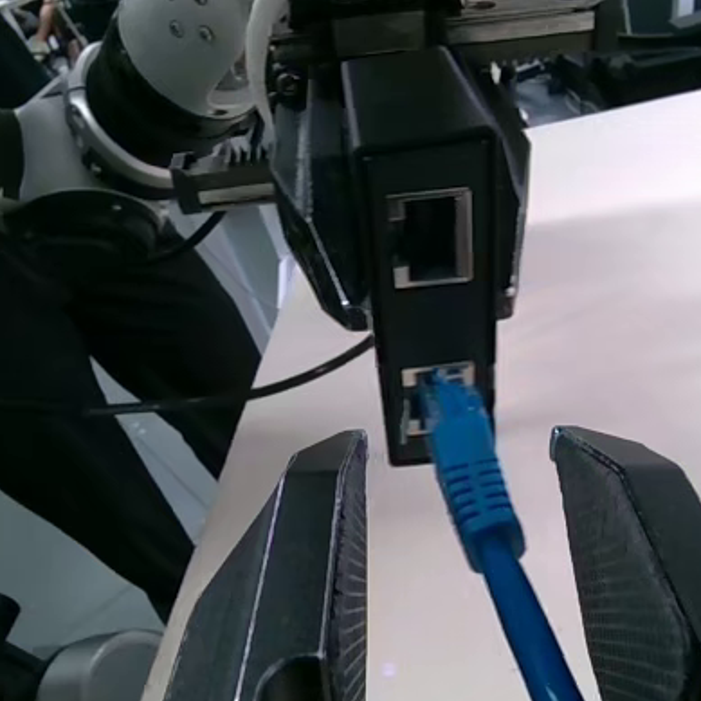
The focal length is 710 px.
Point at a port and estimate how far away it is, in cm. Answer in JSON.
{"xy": [429, 222], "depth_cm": 11.2}
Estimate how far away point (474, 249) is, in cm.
11.4
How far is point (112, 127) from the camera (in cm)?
27.3
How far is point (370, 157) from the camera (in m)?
0.104
